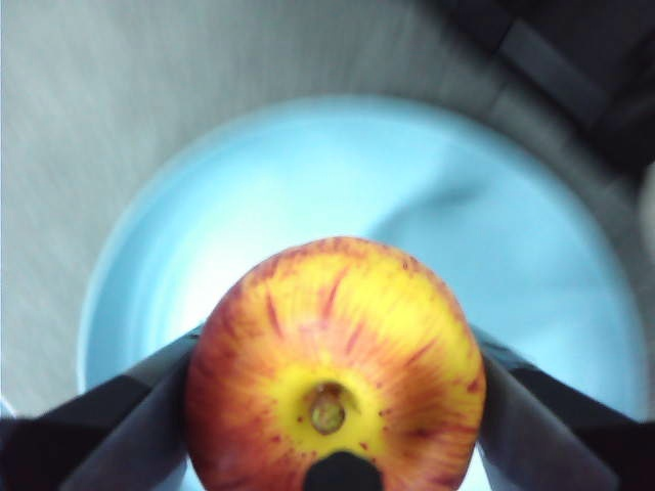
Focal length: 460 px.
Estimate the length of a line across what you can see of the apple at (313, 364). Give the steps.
True size ≈ 6.2 cm
Edges: (189, 364), (482, 364)
Apparent size = 482 − 189 = 293 px
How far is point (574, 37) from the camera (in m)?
0.180
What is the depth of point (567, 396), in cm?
9.1
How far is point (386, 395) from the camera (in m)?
0.088
